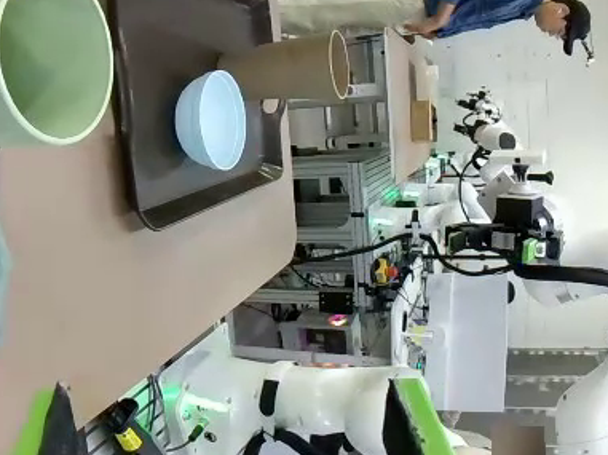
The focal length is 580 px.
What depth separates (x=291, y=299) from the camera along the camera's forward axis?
8.093 ft

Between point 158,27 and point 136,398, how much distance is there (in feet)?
1.733

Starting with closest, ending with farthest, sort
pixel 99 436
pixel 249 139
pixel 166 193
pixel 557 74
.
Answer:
pixel 166 193
pixel 99 436
pixel 249 139
pixel 557 74

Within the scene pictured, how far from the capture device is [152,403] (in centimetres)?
84.9

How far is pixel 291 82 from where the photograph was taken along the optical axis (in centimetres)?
69.6

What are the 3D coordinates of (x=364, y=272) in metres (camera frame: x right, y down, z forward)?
(0.248, 0.181, 2.348)

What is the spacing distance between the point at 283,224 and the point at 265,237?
78 mm

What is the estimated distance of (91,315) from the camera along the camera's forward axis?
515 mm

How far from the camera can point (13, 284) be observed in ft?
1.379

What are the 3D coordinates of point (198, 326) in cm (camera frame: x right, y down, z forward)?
(-13.0, 12.3, 70.6)

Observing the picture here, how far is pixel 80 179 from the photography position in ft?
1.642

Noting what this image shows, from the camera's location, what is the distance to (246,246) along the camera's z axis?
84.1 centimetres

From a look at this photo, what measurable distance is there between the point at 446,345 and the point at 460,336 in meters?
0.076

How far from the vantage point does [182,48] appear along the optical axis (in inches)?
25.88

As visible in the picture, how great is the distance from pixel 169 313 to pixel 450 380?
6.368 ft

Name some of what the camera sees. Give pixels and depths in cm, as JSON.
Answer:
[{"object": "tan cup", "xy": [284, 67], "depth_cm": 69.0}, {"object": "blue bowl", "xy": [213, 118], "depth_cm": 62.3}]

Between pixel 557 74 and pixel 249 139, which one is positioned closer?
pixel 249 139

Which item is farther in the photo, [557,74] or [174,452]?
[557,74]
